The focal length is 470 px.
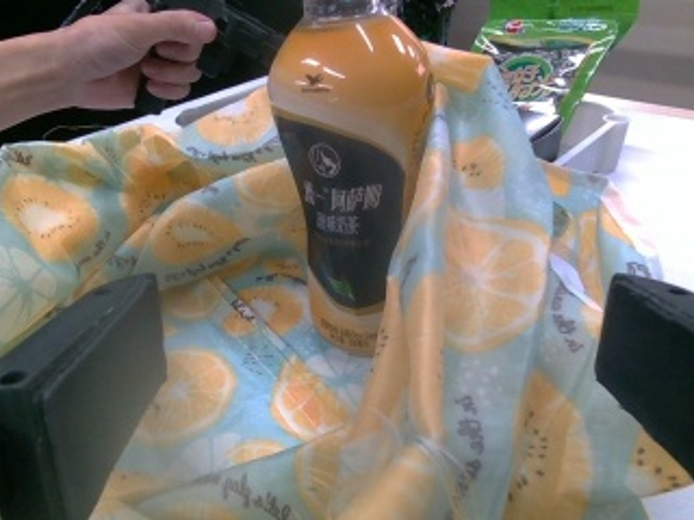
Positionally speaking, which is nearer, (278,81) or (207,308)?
(278,81)

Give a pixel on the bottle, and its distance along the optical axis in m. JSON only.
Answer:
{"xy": [356, 163], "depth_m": 0.163}

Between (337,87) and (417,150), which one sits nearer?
(337,87)

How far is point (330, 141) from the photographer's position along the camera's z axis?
0.523 ft

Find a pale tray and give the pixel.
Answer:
(590, 131)

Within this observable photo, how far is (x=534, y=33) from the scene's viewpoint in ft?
1.209

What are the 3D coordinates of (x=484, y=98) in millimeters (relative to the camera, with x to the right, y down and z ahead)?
(45, -53, 156)

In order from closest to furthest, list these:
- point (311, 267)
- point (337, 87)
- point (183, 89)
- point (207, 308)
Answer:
point (337, 87) < point (311, 267) < point (207, 308) < point (183, 89)

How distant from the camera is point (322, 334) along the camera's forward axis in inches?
9.01

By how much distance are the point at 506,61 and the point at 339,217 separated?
0.893 feet

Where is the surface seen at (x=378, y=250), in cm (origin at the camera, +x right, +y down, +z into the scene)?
(1.2, -0.4, 18.7)

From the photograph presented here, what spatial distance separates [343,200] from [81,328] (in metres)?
0.116

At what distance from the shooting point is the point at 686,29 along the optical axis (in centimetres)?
121.7

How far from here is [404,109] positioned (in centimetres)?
15.8

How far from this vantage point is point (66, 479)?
6.1 cm

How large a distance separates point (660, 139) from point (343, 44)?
32.5cm

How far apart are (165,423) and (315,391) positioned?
6.4cm

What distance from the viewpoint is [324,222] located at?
0.185 meters

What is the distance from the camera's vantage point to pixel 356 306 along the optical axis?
0.203 m
